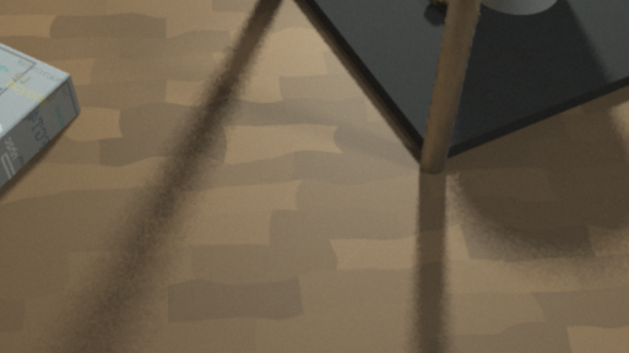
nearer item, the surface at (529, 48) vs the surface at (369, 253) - the surface at (369, 253)
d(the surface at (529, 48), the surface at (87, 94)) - 227 mm
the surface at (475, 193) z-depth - 387 mm
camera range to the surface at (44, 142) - 398 mm
